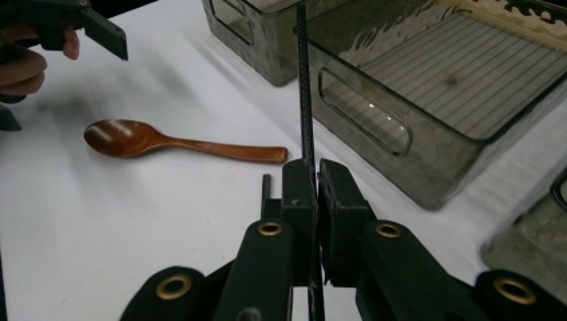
> How much deeper does the spot at pixel (217, 244) sit in the image than the chopstick at (304, 100)?
7.9 cm
> What's the straight distance from the spot at pixel (54, 60) over to the chopstick at (304, 100)?
40.3 cm
> How much larger is the depth of the spot at pixel (455, 173) than that of the spot at pixel (345, 277)?
8.8 cm
> What distance is the spot at pixel (316, 102) from the camera at?
24.4 cm
> What's the as-the-crow-flies distance from the spot at pixel (316, 102) to the spot at pixel (217, 244)?
13.6 cm
> Camera-to-spot at pixel (54, 60) range?
37.0 cm
> the depth at the spot at pixel (256, 91)?
29.6 cm
> Could you estimate how far the spot at pixel (100, 151) is from the camera?
25.0 cm
